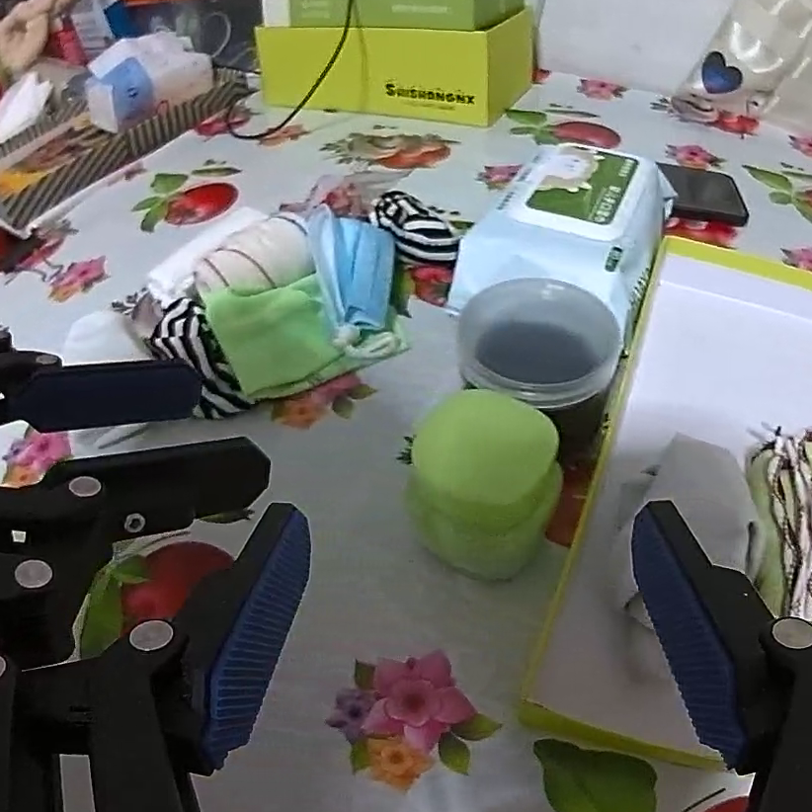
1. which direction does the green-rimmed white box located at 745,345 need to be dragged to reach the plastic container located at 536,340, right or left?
left
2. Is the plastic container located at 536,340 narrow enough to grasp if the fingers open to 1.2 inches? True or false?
false
